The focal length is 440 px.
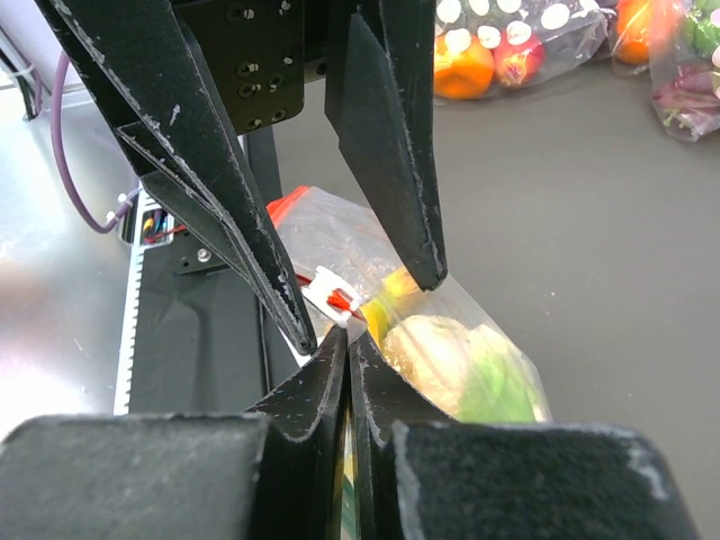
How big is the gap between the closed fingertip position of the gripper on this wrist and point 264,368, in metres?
0.26

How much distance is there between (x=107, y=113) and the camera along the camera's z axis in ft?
0.38

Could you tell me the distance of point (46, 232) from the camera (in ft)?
1.65

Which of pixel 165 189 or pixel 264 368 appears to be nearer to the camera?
pixel 165 189

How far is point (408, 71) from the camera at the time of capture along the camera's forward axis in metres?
0.11

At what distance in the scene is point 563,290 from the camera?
0.39 m

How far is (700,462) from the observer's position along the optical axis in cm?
30.6

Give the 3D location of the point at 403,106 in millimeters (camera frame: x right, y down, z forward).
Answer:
(11, -42, 110)

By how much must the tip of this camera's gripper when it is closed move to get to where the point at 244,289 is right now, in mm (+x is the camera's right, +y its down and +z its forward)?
(-108, -5, 278)

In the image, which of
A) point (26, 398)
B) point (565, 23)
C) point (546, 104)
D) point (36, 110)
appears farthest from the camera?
point (36, 110)

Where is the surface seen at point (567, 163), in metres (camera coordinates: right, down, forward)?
(0.226, -0.120, 0.476)

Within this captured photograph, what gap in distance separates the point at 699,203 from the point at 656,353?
7.12 inches

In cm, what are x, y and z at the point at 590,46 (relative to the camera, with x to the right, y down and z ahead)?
(26.9, -26.5, 50.9)

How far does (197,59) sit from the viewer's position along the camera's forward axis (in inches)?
3.51

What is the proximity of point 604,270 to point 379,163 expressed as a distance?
13.72 inches

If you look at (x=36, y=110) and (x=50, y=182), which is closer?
(x=50, y=182)

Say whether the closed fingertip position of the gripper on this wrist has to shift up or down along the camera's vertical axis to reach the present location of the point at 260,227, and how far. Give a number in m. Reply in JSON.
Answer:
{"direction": "up", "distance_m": 0.031}

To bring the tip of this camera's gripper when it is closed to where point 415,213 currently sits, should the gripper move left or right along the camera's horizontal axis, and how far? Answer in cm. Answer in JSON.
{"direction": "right", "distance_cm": 1.9}

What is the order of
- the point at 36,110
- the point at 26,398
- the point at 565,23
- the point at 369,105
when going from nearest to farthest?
the point at 369,105, the point at 26,398, the point at 565,23, the point at 36,110

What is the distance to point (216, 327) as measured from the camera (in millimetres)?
405

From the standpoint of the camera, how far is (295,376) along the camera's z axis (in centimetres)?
9.8

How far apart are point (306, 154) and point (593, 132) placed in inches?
13.06

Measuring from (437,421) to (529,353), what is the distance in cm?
32.1

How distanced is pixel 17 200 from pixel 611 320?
672mm

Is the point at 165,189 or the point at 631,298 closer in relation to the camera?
the point at 165,189

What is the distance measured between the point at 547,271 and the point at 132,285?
405mm

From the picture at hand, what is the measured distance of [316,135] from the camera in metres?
0.55
